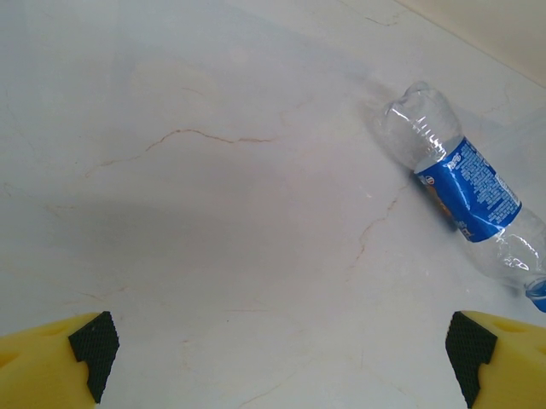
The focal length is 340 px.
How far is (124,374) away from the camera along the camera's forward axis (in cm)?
15.7

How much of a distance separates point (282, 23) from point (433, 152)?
0.18 meters

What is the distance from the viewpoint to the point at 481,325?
7.8 cm

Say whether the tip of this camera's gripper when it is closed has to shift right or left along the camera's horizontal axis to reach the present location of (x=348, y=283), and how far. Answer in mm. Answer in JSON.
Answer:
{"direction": "right", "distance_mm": 51}

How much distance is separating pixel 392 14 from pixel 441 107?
22.0 cm

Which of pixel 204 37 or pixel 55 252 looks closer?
pixel 55 252

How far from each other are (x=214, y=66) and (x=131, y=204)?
0.421 ft

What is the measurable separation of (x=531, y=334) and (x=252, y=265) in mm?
152

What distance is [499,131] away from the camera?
43.5cm

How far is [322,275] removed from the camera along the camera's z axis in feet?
0.75

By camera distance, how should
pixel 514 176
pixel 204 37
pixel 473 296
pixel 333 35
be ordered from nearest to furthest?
pixel 204 37 → pixel 473 296 → pixel 333 35 → pixel 514 176

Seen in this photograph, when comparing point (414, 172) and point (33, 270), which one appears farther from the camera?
point (414, 172)

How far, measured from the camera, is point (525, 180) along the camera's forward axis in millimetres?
418

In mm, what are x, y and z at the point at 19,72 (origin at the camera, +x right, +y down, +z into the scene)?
(-143, -74, 187)

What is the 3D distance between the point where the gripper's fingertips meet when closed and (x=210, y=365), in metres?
0.10

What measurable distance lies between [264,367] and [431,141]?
0.21 metres

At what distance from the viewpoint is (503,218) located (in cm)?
26.8

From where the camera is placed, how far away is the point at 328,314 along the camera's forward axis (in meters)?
0.22

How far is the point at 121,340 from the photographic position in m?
0.16

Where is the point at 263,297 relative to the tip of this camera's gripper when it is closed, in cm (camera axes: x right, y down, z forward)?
(-0.8, 2.2, 11.0)

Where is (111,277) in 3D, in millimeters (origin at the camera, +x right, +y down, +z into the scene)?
(-83, 37, 170)

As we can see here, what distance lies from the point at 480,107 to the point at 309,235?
351 millimetres

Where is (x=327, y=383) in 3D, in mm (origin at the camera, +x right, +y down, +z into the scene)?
(32, 109, 201)

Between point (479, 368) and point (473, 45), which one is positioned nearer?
point (479, 368)

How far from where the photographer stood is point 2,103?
177 millimetres

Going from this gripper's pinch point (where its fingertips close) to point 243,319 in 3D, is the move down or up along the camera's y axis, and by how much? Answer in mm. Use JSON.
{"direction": "down", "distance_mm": 31}

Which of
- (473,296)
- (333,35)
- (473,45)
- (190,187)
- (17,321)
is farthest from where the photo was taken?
(473,45)
